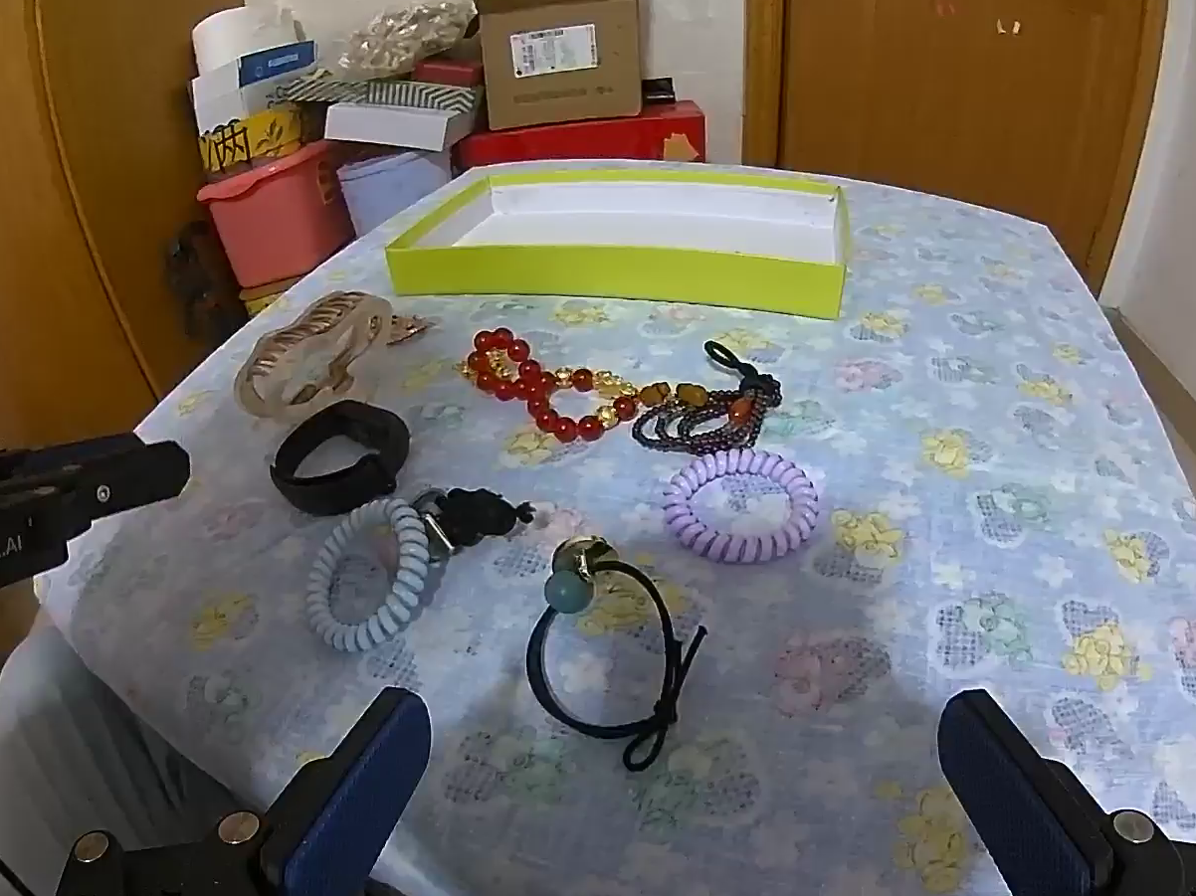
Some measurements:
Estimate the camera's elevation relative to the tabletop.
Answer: 15.9 cm.
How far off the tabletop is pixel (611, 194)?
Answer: 1.6 cm.
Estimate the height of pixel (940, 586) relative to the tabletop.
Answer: 0.0 cm.
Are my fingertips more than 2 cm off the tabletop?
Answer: Yes.
